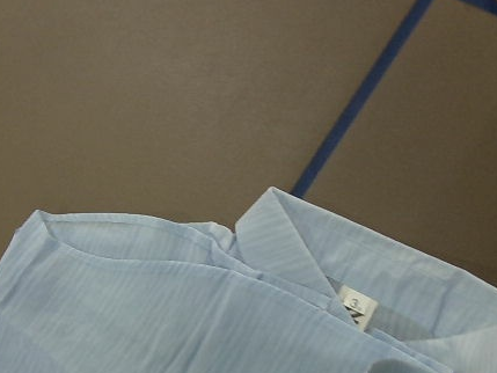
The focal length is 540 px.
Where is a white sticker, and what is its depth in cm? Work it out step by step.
Pixel: (357, 302)
Endpoints: (341, 301), (371, 317)
Size in the image = √((371 - 341)² + (317 - 301)²) = 34 px
True size ≈ 2.1 cm
Distance = focal length · true size / size in the image = 540 · 2.1 / 34 = 33.4 cm
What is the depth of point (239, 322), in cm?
37.3
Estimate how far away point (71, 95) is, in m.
0.453
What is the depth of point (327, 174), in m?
0.369
